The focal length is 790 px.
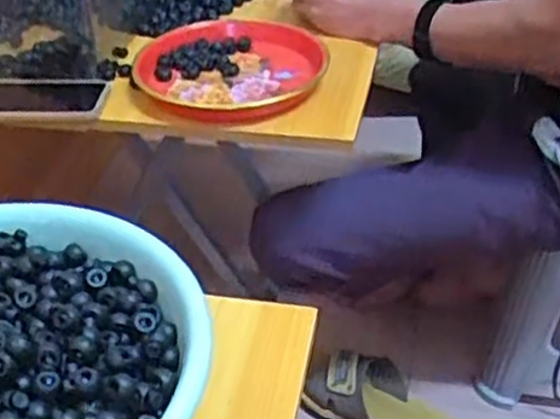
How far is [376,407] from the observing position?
1.122 meters

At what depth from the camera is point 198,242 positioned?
46.80 inches

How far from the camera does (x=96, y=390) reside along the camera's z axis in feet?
1.464

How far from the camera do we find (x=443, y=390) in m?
1.169

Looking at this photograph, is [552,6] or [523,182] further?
[523,182]

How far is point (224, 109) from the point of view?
84.8 cm

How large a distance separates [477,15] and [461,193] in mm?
207

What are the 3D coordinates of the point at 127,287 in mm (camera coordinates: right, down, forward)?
(-106, 55, 539)

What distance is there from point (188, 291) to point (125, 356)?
63mm

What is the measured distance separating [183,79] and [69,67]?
13.2 centimetres

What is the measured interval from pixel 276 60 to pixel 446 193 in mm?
258

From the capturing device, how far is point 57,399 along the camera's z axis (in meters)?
0.444

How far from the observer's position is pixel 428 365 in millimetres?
1416

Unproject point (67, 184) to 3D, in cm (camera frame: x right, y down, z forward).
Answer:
(-29.8, -3.6, 108.9)

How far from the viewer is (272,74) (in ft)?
3.071

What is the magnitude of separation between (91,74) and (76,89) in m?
0.029

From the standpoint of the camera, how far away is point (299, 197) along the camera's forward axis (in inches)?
39.42

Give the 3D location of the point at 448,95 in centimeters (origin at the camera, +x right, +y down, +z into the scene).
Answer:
(25.0, -16.9, 126.8)

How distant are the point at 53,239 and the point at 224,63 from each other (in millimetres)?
434
